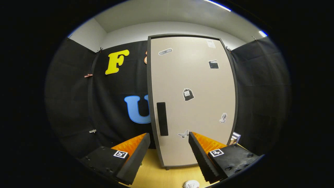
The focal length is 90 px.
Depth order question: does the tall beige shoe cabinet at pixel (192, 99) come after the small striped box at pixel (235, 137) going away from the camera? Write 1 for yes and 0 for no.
0
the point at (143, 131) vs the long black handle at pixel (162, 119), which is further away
point at (143, 131)
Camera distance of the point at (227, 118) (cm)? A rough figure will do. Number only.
30
